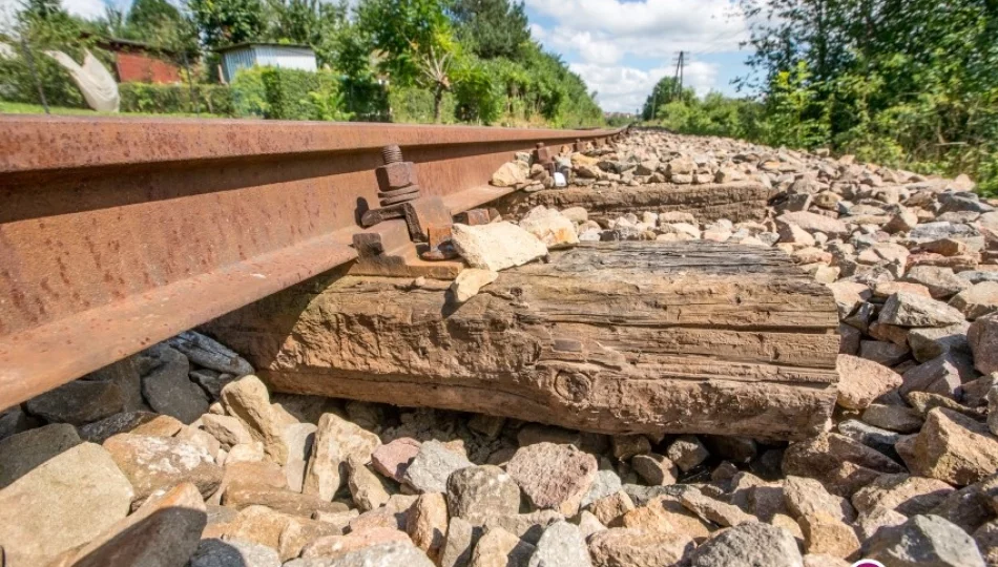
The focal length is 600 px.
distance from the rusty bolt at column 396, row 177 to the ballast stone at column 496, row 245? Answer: 13.2 centimeters
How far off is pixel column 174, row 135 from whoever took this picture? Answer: 50.8 centimeters
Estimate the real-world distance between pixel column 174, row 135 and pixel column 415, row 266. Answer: 23.4 centimeters
